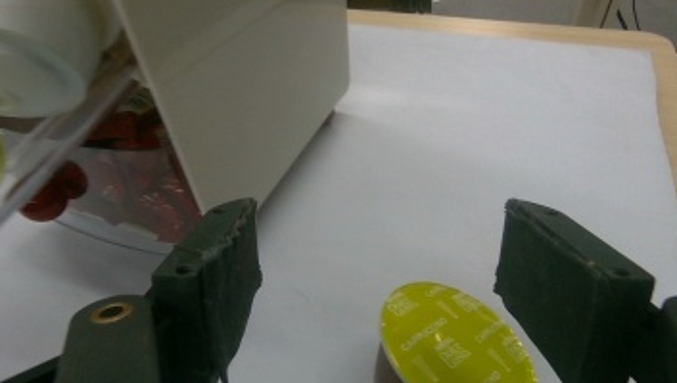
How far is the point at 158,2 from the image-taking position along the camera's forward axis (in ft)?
0.390

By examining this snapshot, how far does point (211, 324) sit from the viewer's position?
2.77 inches

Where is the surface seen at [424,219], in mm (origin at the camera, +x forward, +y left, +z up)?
(217, -45, -15)

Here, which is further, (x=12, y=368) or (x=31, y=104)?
(x=12, y=368)

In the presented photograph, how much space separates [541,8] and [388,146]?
1.889 metres

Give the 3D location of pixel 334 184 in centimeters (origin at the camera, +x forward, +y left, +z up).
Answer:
(24.0, 0.2, 0.4)

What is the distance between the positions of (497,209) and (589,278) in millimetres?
157

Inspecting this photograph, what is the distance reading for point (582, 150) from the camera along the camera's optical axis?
25.2cm

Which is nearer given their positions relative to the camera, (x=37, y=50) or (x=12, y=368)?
(x=37, y=50)

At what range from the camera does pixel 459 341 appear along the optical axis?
129mm

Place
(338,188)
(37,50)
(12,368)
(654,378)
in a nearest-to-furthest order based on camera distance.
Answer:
(654,378) < (37,50) < (12,368) < (338,188)

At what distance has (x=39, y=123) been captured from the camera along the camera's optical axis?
11.3 centimetres

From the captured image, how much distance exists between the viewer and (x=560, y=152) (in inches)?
9.89

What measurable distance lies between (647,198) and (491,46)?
19.3 cm

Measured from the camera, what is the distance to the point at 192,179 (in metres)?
0.150

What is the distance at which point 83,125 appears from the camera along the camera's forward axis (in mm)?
116

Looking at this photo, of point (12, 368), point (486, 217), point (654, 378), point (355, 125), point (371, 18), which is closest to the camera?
point (654, 378)

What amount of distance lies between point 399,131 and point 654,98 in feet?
0.603

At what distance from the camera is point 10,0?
92 millimetres

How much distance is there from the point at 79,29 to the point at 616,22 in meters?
2.092

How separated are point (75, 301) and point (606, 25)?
1.715 metres

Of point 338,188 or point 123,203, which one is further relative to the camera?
point 338,188

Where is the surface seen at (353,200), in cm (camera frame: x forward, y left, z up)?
(23.0, -0.8, -0.5)
